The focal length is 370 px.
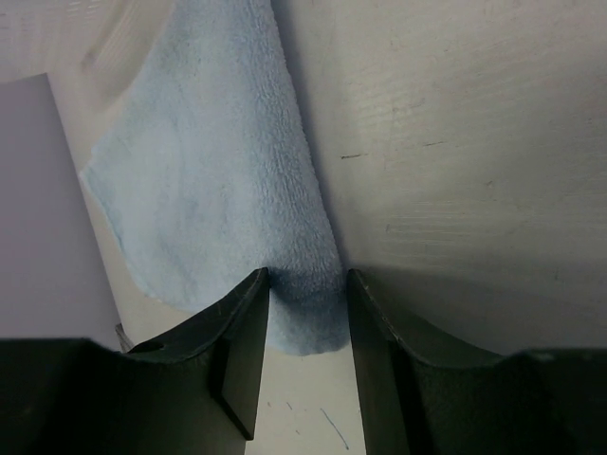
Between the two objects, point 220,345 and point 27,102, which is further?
point 27,102

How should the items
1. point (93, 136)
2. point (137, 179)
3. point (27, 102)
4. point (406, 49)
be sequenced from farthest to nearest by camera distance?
point (27, 102) > point (93, 136) > point (137, 179) > point (406, 49)

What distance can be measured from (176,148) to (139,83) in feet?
0.157

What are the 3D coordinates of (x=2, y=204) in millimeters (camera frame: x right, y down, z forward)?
(-535, -51, 639)

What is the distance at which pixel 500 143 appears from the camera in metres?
0.096

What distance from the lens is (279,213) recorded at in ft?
0.517

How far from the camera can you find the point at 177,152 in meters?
0.219

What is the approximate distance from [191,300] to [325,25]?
8.15 inches

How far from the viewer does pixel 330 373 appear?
18.7 cm

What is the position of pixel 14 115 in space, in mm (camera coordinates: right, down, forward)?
(-516, -206, 641)

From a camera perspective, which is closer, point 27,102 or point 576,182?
point 576,182

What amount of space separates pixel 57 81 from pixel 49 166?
167mm

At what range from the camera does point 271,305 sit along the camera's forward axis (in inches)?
6.82

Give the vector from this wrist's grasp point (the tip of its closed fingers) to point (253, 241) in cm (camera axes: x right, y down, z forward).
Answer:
(-2.5, -1.4, 2.6)

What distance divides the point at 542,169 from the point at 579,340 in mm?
45

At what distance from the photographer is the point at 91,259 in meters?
0.725

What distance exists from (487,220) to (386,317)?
0.040 meters

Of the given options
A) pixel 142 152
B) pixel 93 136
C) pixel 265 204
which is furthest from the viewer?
pixel 93 136

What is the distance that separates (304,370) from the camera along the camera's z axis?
20.7 cm

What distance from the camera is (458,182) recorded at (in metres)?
0.108

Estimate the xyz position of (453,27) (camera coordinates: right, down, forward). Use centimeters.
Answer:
(3.8, -5.4, 9.8)

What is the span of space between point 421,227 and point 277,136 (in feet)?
0.224

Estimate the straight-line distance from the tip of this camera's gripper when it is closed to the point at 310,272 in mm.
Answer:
6

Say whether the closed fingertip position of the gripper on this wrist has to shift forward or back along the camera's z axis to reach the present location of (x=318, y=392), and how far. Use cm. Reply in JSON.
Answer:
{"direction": "forward", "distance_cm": 5.2}

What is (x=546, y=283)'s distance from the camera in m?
0.096

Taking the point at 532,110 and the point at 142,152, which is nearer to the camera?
the point at 532,110

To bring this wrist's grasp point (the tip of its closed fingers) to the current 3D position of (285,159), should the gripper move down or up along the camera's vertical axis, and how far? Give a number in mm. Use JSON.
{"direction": "up", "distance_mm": 48}
